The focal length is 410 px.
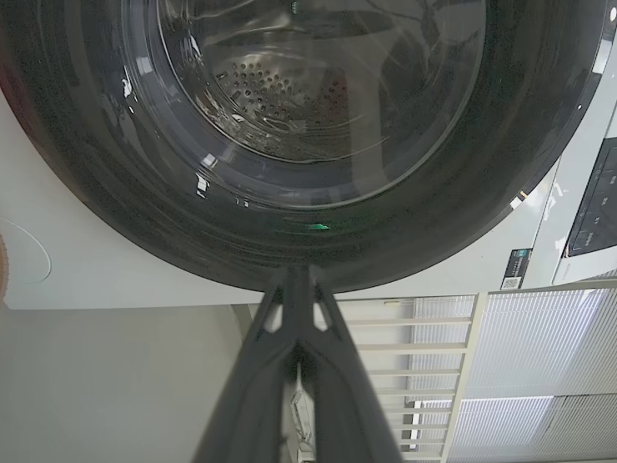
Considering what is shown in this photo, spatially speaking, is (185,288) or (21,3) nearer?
(21,3)

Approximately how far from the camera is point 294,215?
0.45 metres

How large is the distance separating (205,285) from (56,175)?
190mm

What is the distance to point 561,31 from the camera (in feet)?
0.96

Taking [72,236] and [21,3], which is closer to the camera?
[21,3]

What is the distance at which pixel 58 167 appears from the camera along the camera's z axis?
0.38 m

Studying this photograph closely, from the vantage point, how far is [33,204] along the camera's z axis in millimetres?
433

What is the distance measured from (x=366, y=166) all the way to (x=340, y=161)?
28 mm

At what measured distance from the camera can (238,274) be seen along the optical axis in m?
0.45

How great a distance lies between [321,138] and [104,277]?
0.992 feet

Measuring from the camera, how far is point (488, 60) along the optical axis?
33.4 cm

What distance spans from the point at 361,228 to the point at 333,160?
81mm

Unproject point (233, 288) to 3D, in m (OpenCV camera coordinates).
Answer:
(-0.085, 0.066, 0.466)

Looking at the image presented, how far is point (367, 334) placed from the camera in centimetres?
194.8

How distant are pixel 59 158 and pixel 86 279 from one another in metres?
0.17

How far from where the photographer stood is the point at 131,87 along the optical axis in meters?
0.36

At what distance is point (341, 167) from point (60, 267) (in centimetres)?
35.0

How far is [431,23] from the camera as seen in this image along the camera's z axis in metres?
0.34

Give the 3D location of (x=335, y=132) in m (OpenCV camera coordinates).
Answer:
(0.029, -0.103, 0.421)

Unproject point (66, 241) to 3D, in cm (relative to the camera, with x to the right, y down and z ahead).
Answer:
(-27.4, 1.2, 45.4)
